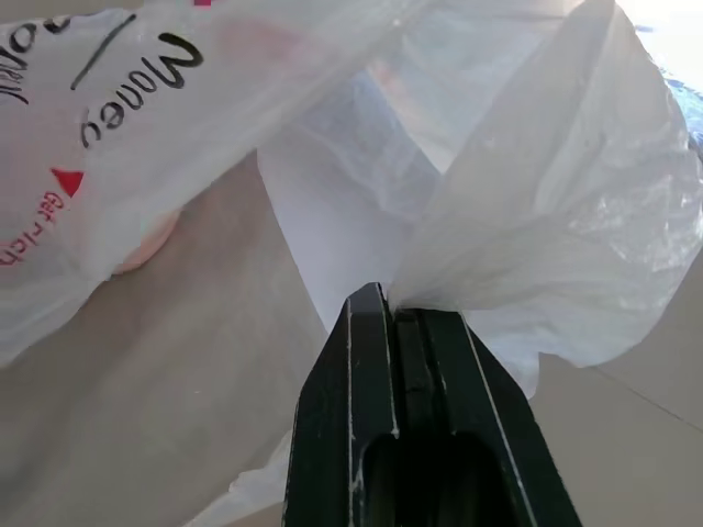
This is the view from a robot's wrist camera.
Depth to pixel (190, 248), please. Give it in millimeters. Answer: About 237 millimeters
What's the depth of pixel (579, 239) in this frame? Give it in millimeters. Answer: About 92 millimeters
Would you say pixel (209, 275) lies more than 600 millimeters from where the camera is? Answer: Nope
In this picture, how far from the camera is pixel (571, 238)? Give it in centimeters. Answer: About 9.0 centimeters
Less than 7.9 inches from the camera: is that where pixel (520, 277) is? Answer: Yep
